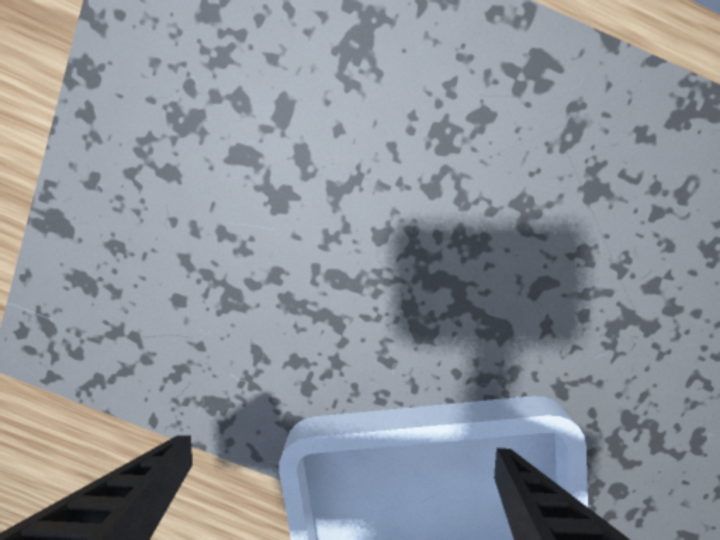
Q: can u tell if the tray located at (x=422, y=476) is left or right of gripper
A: right
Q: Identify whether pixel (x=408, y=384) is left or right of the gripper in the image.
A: right
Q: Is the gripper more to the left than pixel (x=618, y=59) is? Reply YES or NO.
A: YES
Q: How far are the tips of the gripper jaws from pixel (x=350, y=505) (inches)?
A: 3.9 inches
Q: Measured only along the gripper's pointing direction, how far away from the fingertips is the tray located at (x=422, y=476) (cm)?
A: 6.9 centimeters
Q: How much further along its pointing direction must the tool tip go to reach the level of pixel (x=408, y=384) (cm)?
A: 7.2 centimeters
